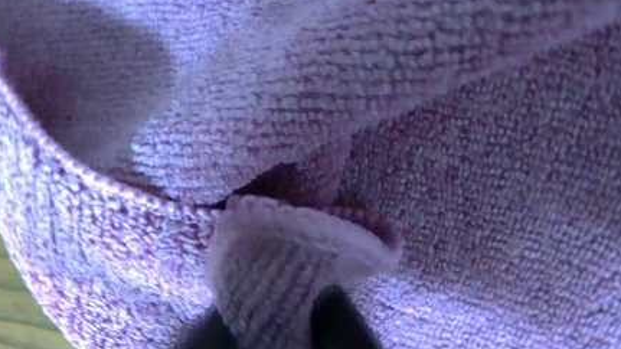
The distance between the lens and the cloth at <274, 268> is 8.6 cm.
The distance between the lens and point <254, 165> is 8.4 cm.
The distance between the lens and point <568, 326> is 9.8 cm.
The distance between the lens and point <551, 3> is 6.3 cm.
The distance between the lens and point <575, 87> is 8.6 cm.
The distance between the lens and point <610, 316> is 9.5 cm.
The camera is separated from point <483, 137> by 9.3 cm.
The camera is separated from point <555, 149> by 9.1 cm.
